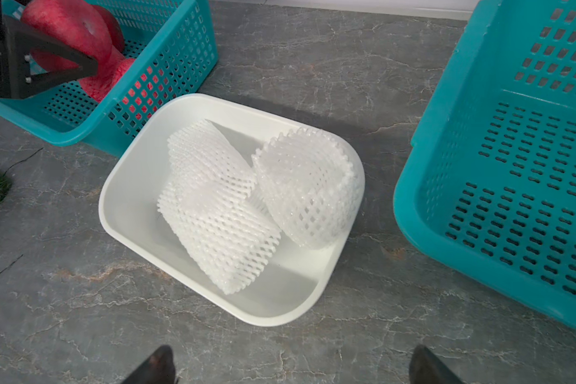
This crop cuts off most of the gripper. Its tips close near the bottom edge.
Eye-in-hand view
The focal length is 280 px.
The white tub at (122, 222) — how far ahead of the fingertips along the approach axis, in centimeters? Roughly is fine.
About 18 cm along the axis.
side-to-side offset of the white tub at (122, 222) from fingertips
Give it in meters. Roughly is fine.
Maybe 0.17 m to the left.
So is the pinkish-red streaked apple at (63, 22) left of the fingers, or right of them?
Hmm, left.
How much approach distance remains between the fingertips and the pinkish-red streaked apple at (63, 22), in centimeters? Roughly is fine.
27 cm.
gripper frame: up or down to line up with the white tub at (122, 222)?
Move the gripper down.
